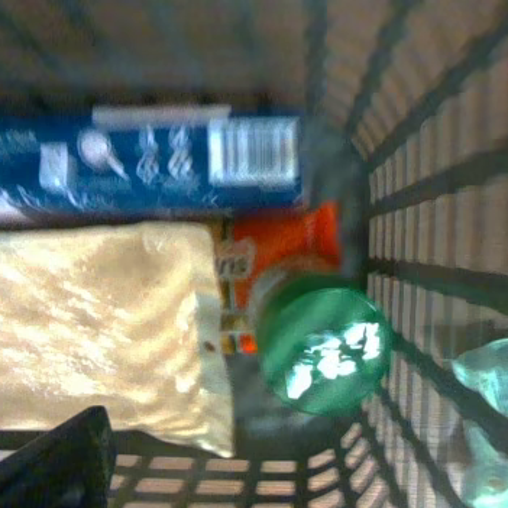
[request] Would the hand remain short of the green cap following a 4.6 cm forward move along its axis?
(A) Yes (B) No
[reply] A
